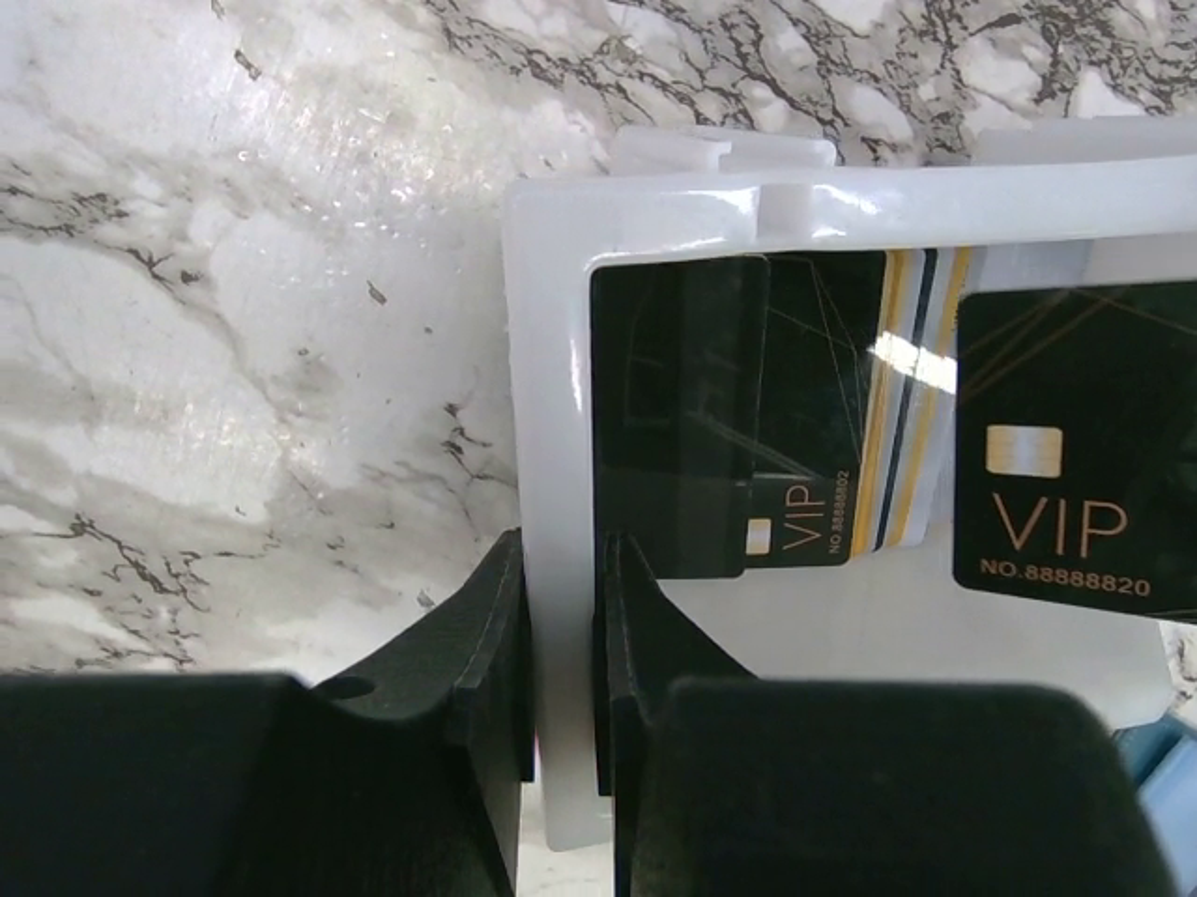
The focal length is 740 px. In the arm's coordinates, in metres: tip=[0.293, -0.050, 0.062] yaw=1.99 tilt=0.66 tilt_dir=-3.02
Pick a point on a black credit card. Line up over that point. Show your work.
Black credit card: pixel (1078, 378)
Spot straight below the gripper: (571, 550)
Gap right in the image ≈ 0.078 m
Gap up in the image ≈ 0.039 m
Image right, in the arm's axes = (cos(yaw), sin(yaw)) = (cos(1.99), sin(1.99)) = (-0.407, 0.913)
Image up, in the arm's axes = (-sin(yaw), cos(yaw)) = (-0.913, -0.407)
Move = gap right * image right + gap up * image up = 0.078 * (-0.407, 0.913) + 0.039 * (-0.913, -0.407) = (-0.067, 0.055) m
Goal = tip + move = (0.293, -0.050) + (-0.067, 0.055) = (0.226, 0.005) m
Length of the move = sqrt((-0.067)^2 + 0.055^2) = 0.087 m
Lined up already (within 0.02 m)? 0.087 >= 0.02, so no
